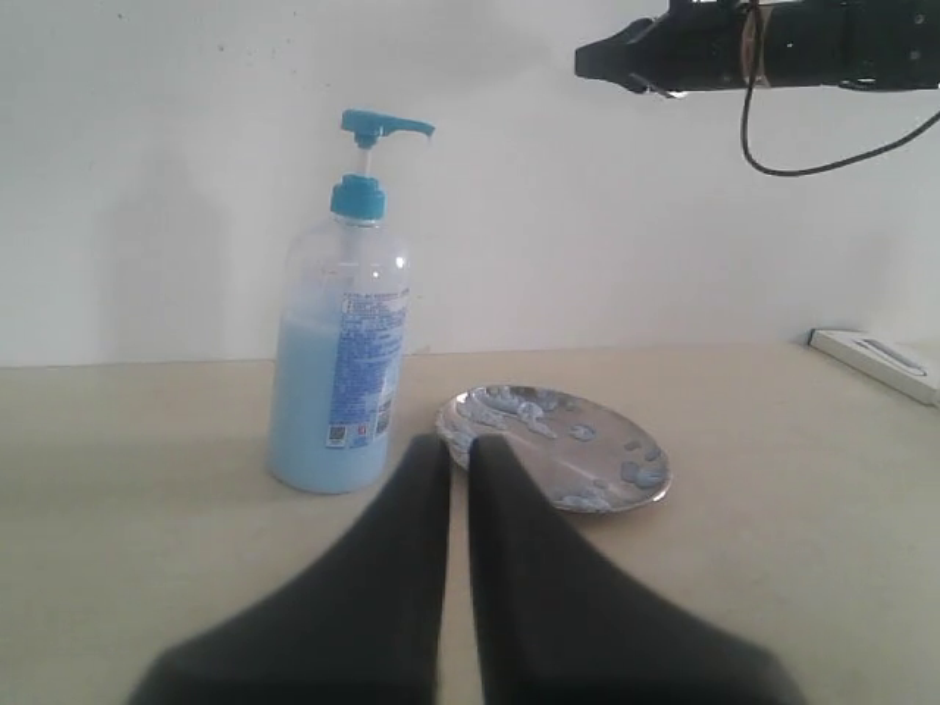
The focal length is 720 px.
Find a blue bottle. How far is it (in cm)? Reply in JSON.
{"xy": [340, 373], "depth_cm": 50.0}
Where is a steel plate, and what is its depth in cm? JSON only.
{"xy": [558, 450], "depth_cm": 63.0}
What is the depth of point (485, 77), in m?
0.699
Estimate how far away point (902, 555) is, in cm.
59.3
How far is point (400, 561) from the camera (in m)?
0.075
